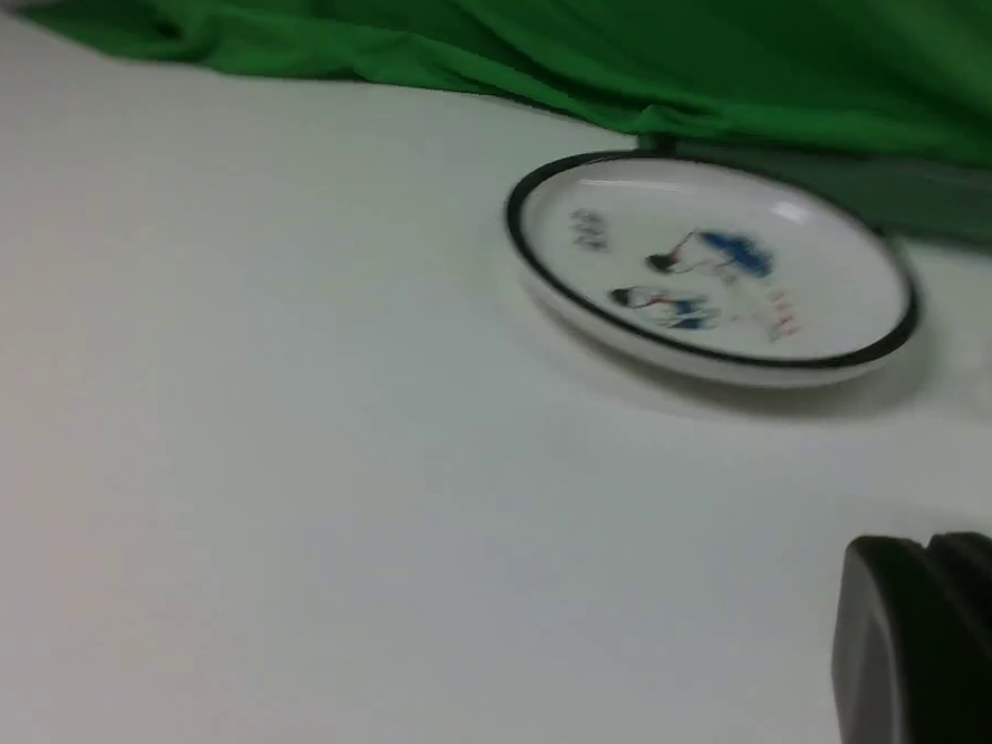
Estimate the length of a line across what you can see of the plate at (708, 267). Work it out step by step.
True size ≈ 17.9 cm
Edges: (506, 220), (917, 323)
Size in pixels = √((917 - 506)² + (323 - 220)²) = 424 px
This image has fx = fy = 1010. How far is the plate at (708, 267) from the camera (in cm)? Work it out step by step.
Distance = focal length · true size / size in pixels = 1010 · 17.9 / 424 = 42.6 cm
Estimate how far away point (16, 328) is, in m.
0.359
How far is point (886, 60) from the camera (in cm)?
61.0
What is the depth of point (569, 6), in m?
0.601
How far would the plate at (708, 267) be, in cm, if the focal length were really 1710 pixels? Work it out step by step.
Distance = focal length · true size / size in pixels = 1710 · 17.9 / 424 = 72.2 cm
